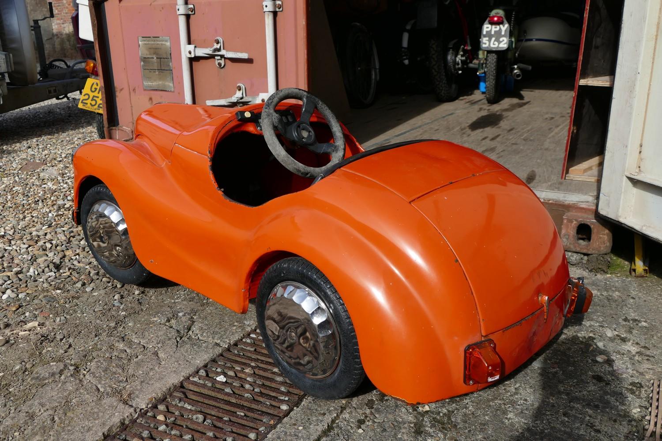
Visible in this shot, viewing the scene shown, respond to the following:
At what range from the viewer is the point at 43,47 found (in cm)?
950

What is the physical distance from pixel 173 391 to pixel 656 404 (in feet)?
7.00

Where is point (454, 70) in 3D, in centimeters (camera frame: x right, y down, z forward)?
(160, -195, 723)

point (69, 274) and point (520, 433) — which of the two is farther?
point (69, 274)

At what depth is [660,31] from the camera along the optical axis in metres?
3.13

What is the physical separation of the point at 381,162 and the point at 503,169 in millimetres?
603

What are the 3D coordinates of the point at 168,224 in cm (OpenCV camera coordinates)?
(-86, 2, 296)

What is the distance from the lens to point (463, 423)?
7.71 feet

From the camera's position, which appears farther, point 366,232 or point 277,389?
point 277,389

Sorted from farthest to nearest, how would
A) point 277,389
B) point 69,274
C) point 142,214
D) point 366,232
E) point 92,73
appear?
point 92,73, point 69,274, point 142,214, point 277,389, point 366,232

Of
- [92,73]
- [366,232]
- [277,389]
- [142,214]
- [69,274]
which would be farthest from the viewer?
[92,73]

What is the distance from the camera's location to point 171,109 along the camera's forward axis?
3510 mm

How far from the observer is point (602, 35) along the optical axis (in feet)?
12.7

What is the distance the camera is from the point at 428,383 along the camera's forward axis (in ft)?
6.72

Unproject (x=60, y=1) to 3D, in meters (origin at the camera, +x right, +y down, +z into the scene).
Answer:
(-8.17, -6.61, 16.83)

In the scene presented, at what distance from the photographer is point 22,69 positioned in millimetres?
7660

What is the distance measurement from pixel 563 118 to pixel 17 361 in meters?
5.47

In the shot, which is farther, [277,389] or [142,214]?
[142,214]

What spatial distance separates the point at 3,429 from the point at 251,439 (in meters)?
1.05

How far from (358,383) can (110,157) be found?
199 centimetres

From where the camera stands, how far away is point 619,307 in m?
3.21

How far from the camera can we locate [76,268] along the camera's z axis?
388 centimetres

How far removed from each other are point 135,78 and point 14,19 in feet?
10.1
